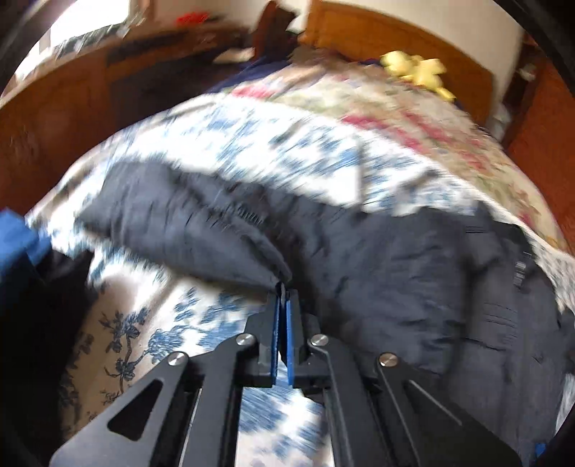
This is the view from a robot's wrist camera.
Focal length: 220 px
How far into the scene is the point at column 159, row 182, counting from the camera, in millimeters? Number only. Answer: 157
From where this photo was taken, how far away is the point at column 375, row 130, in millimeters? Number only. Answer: 398
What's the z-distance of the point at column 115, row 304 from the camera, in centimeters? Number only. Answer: 13.2
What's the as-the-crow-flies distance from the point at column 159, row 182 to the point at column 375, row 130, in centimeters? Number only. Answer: 42.2
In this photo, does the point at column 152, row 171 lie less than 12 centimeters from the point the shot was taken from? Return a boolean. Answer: False
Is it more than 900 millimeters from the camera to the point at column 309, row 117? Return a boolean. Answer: False
